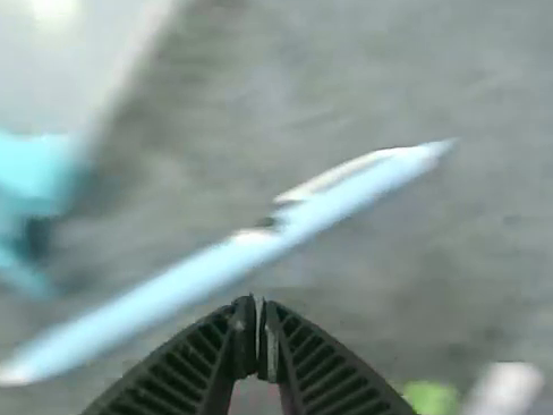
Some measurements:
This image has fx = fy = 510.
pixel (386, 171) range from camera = 17 cm.
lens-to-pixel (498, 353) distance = 17 cm.
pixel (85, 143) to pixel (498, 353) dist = 15 cm.
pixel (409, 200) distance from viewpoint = 17 cm.
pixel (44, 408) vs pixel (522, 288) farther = Pixel (522, 288).
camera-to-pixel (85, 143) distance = 15 cm.
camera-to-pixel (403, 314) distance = 16 cm.
